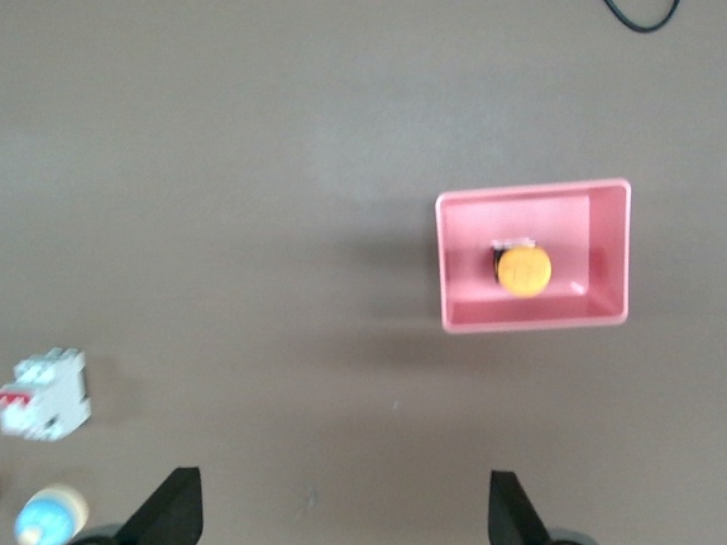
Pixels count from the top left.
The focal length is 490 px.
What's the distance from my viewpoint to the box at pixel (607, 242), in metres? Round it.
Its depth is about 0.41 metres.
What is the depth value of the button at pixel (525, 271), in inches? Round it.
The depth is 14 inches.
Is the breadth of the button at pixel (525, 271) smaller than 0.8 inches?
No.
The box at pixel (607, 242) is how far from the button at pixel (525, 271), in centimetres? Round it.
They're about 9 centimetres apart.
